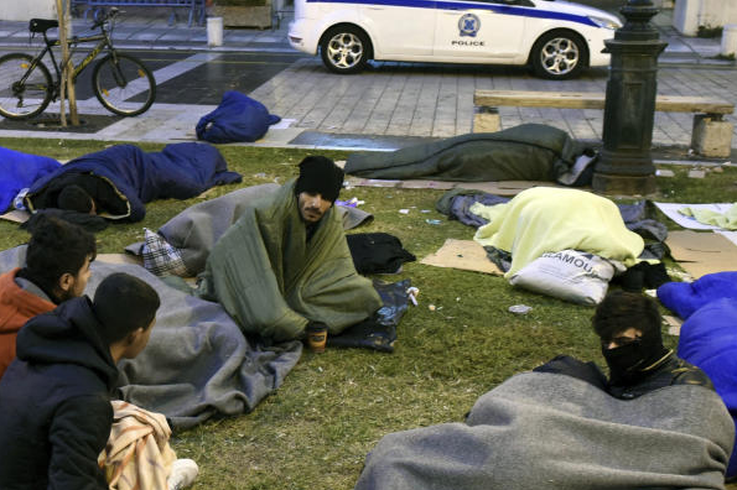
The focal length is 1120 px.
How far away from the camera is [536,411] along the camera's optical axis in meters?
4.02

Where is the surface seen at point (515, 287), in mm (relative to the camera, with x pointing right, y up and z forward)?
(877, -257, 6751)

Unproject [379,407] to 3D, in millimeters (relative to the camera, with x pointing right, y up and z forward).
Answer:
(51, -744, 5103)

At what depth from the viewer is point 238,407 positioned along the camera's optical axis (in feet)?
16.4

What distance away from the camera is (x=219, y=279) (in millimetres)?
5784

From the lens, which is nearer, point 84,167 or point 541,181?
point 84,167

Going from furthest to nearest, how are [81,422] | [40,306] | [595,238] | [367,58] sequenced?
[367,58]
[595,238]
[40,306]
[81,422]

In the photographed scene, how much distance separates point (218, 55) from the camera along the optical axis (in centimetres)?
1601

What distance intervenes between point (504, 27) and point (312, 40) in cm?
242

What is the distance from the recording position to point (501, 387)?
14.2 feet

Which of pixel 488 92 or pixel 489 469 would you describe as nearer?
pixel 489 469

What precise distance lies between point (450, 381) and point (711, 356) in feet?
3.95

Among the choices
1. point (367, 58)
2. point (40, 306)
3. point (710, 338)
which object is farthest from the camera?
point (367, 58)

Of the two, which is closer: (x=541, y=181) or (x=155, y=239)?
(x=155, y=239)

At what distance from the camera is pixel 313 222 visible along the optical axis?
19.3ft

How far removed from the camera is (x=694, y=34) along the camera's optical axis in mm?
18061

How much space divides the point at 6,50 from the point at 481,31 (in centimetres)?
701

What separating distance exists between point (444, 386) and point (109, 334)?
87.5 inches

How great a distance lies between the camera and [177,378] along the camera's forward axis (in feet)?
17.0

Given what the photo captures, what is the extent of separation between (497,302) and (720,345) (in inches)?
68.3

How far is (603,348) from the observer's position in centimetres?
429

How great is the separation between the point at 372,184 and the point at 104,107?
3.98 metres

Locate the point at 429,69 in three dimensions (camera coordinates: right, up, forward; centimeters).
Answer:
(80, 233, 1512)
